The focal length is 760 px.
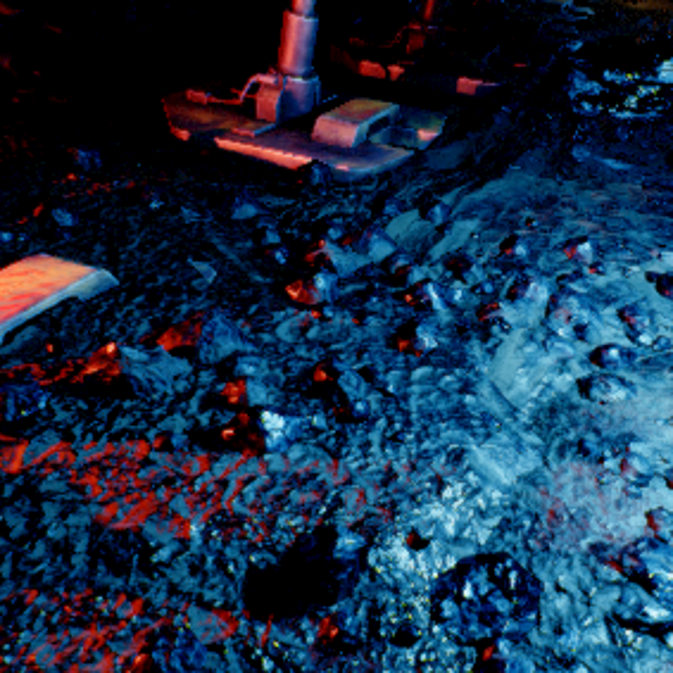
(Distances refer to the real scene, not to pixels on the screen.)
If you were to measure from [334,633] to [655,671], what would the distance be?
95cm

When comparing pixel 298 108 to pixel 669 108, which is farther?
pixel 669 108

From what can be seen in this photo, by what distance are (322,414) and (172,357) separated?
0.67 metres

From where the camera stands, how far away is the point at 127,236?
4.29 meters

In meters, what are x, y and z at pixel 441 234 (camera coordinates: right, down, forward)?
(0.69, -0.66, 4.85)

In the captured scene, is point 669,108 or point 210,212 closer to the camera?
point 210,212

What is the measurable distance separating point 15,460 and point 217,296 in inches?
50.0

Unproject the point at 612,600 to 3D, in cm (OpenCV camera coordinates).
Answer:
(90, 86, 239)

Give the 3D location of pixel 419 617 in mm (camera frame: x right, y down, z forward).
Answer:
(267, 843, 2334)

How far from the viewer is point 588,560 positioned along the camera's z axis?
8.32ft

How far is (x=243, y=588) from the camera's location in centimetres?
240

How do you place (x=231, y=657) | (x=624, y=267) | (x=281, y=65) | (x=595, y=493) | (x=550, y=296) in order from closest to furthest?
(x=231, y=657) < (x=595, y=493) < (x=550, y=296) < (x=624, y=267) < (x=281, y=65)

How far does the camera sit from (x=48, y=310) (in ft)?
11.8

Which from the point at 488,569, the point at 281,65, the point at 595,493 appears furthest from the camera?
the point at 281,65

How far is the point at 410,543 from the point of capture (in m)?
2.55

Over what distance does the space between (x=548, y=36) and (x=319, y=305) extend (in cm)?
791

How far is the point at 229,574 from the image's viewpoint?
2.45 meters

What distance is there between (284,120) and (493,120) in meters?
2.07

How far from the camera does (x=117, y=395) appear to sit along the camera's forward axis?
10.1 feet

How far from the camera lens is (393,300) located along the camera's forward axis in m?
4.05

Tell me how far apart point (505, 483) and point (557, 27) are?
962cm

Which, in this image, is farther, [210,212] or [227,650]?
[210,212]

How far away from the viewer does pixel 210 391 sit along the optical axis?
10.4 ft
